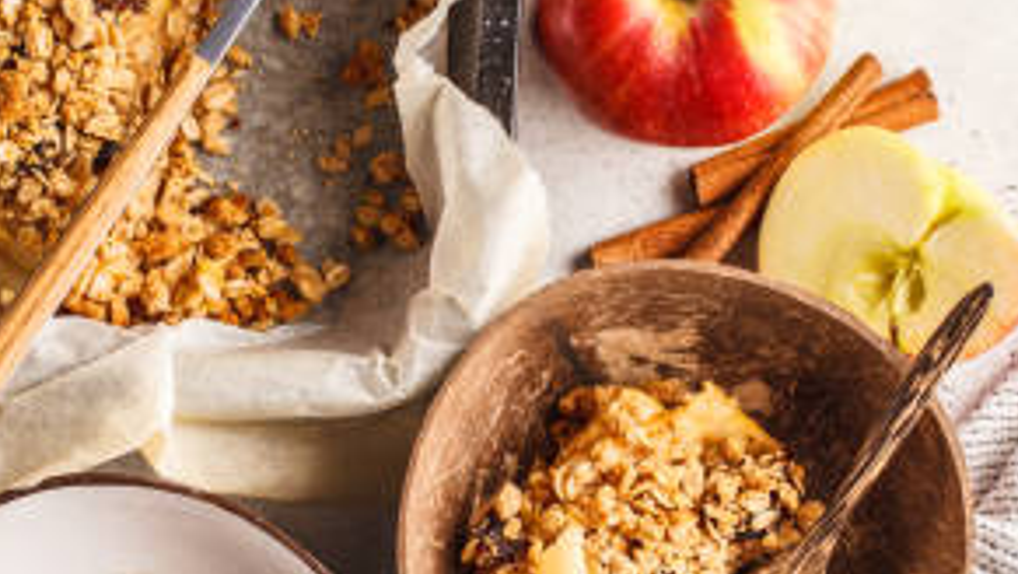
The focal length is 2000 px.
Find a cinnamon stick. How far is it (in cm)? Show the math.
Location: (760, 148)
Edges: (694, 183), (928, 89)
Apparent span = √((928 - 694)² + (183 - 89)²) = 252 px
Physical span ≈ 6.6 cm
Distance = focal length × physical span / apparent span = 2000 × 6.6 / 252 = 52.4 cm
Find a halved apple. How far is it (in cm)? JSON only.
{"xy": [897, 239], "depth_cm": 50.7}
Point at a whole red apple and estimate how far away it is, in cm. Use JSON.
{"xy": [687, 5], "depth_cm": 50.0}
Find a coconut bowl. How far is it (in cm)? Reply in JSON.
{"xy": [813, 425], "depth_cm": 50.1}
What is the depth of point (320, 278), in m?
0.508
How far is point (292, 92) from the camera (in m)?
0.515
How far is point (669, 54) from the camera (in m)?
0.495
